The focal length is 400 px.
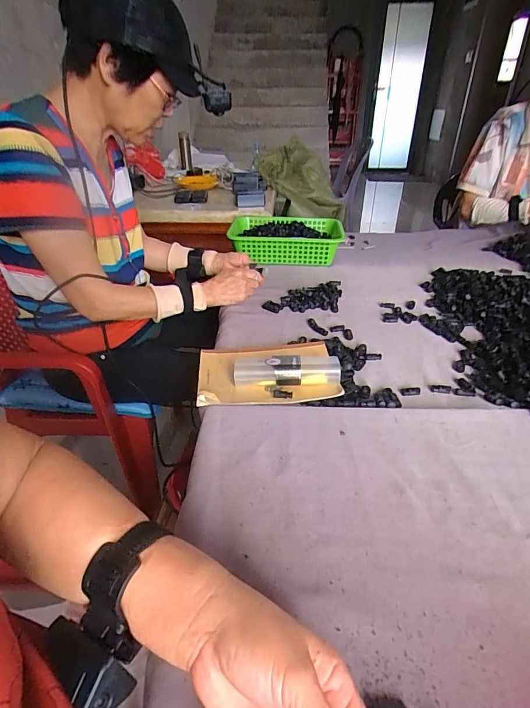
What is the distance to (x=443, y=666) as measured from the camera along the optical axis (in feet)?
0.990

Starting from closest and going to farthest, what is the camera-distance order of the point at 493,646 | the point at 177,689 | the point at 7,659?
1. the point at 7,659
2. the point at 177,689
3. the point at 493,646

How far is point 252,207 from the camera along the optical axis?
1824mm

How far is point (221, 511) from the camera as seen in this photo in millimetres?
410

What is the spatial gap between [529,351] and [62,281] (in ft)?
2.538

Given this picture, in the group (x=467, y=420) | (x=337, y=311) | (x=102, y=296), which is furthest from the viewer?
(x=337, y=311)

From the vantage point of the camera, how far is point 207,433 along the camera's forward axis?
50.2 cm

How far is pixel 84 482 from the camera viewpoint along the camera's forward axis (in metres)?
0.311

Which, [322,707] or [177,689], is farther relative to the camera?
[177,689]

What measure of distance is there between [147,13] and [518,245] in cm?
107.6

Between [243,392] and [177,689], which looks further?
[243,392]

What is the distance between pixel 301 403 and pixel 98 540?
1.104 feet

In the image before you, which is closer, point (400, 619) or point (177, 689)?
point (177, 689)

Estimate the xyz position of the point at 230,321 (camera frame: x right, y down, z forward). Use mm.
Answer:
(-68, -66, 805)

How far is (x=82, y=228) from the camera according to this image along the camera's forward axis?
665 millimetres

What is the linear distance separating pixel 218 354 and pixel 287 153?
204.1cm

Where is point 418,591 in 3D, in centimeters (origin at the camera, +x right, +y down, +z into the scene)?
(13.2, 20.4, 34.6)

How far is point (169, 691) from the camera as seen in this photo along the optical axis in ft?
0.927

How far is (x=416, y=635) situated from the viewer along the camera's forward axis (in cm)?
31.8

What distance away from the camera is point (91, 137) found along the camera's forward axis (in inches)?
28.41

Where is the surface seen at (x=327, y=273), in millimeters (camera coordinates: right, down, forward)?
(161, -206, 1034)

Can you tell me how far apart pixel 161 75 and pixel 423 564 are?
76.2cm

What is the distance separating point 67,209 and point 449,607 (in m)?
0.705
